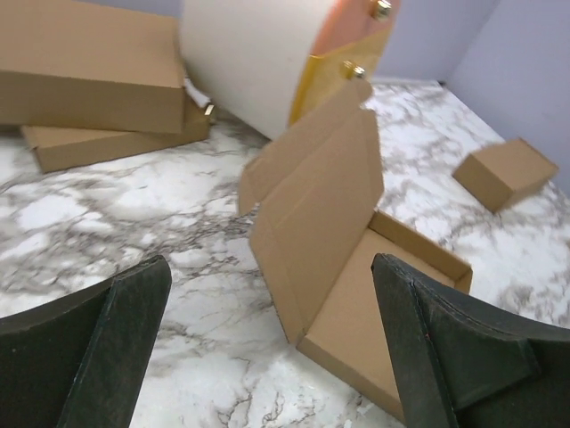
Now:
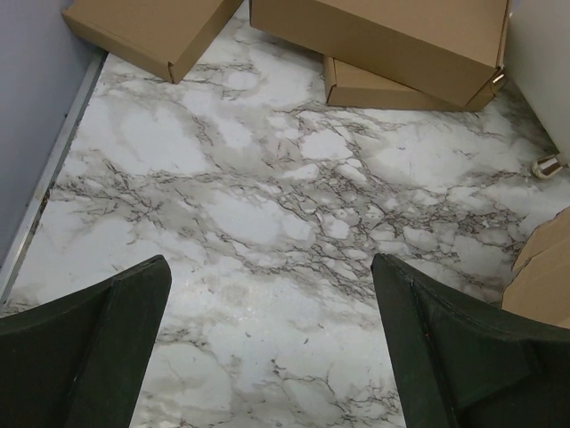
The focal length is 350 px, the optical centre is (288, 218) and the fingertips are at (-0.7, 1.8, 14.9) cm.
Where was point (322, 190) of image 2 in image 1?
[60, 254]
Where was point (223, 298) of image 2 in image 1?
out of view
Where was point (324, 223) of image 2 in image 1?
[72, 286]
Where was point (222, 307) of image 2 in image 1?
out of view
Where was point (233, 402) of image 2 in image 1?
out of view
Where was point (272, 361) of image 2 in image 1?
out of view
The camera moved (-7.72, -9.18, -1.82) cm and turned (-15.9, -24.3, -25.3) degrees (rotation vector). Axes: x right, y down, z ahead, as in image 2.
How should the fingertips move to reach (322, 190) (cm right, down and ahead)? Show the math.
Match in image 1: (60, 254)
Lens distortion: small
With the camera's turn undone = (60, 254) rotated by (15.9, 24.3, 25.3) degrees = (251, 100)
Shift in y = 100 - 190 = -90 px
Pixels from centre = 100 - 218 = -118 px
Depth = (focal length * move down - pixels from centre * move ahead) / shift = (350 * (-9.18) - (-118) * (-1.82)) / (-90) = (-3213 - 214.76) / (-90) = -3427.76 / (-90) = 38.1 cm
Right of the camera = (x - centre x) * depth / focal length = (322 - 288) * 38.1 / 350 = 3.7 cm
Down from the camera = (y - centre y) * depth / focal length = (190 - 218) * 38.1 / 350 = -3.0 cm
From the fingertips = (right, down, depth) - fingertips = (3.7, -3.0, 38.1) - (-0.7, 1.8, 14.9) = (4.4, -4.8, 23.2) cm
If I closed now, would that point be between the fingertips? no
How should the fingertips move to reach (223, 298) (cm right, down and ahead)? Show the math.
Match in image 1: out of view, so can't triangulate
Depth: about 33.4 cm
Right of the camera = (x - centre x) * depth / focal length = (223 - 288) * 33.4 / 350 = -6.2 cm
Down from the camera = (y - centre y) * depth / focal length = (298 - 218) * 33.4 / 350 = 7.6 cm
From the fingertips = (right, down, depth) - fingertips = (-6.2, 7.6, 33.4) - (-0.7, 1.8, 14.9) = (-5.5, 5.8, 18.5) cm
If I closed now, would that point be between the fingertips? no
